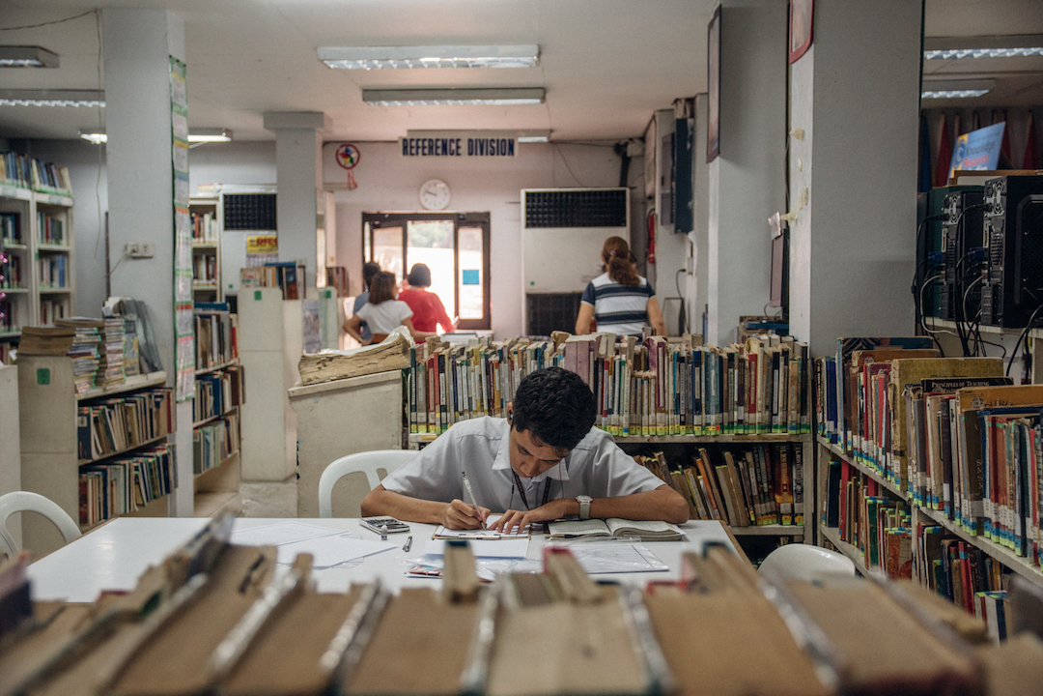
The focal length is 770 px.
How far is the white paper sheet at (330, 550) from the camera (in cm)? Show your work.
Endpoints: (277, 562), (395, 544)
Physical span ≈ 32.3 cm
Span in pixels = sqrt((395 - 277)^2 + (562 - 544)^2) = 119 px
Depth = focal length * physical span / span in pixels = 770 * 32.3 / 119 = 209.0 cm
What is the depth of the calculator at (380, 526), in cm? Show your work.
Endpoints: (361, 526), (406, 523)
Physical span ≈ 13.5 cm
Span in pixels = sqrt((406 - 361)^2 + (526 - 523)^2) = 45 px
Depth = focal length * physical span / span in pixels = 770 * 13.5 / 45 = 231.0 cm
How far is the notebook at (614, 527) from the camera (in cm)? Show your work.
Endpoints: (547, 527), (679, 530)
Physical span ≈ 37.6 cm
Span in pixels = sqrt((679 - 547)^2 + (530 - 527)^2) = 132 px
Depth = focal length * physical span / span in pixels = 770 * 37.6 / 132 = 219.3 cm
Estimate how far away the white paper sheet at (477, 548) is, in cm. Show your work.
Endpoints: (424, 548), (527, 548)
Physical span ≈ 27.5 cm
Span in pixels = 527 - 424 = 103 px
Depth = focal length * physical span / span in pixels = 770 * 27.5 / 103 = 205.6 cm
